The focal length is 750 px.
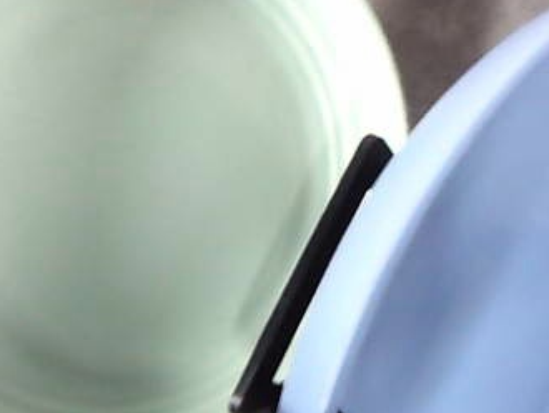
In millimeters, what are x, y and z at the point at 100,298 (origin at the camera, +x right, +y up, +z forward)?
(-59, -32, 256)

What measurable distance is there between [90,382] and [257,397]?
0.058m

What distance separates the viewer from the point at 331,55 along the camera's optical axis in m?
0.273

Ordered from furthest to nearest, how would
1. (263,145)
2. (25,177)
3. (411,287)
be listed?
(263,145) > (25,177) > (411,287)

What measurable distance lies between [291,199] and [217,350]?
0.213ft

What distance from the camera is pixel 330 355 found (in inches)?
4.41

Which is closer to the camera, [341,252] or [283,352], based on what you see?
[341,252]

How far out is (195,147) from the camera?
0.270 m

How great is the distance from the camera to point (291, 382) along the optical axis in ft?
0.382

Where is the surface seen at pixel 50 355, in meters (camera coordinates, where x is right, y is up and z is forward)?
(-0.073, -0.049, 0.245)

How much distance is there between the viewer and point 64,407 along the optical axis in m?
0.246

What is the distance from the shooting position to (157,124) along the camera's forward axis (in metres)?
0.258

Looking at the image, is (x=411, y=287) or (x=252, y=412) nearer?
(x=411, y=287)

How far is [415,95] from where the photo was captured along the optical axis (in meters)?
0.324

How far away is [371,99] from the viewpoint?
0.270 meters

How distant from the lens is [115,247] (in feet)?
0.845

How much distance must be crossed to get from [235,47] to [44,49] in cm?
6.7

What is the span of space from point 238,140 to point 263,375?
8.8 centimetres

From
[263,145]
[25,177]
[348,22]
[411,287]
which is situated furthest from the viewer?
[263,145]

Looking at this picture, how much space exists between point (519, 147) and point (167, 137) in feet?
0.437

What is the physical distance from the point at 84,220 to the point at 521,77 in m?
0.163

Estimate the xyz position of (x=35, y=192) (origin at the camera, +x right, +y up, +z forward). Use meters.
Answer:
(-0.075, 0.004, 0.238)

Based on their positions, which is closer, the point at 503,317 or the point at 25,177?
the point at 503,317
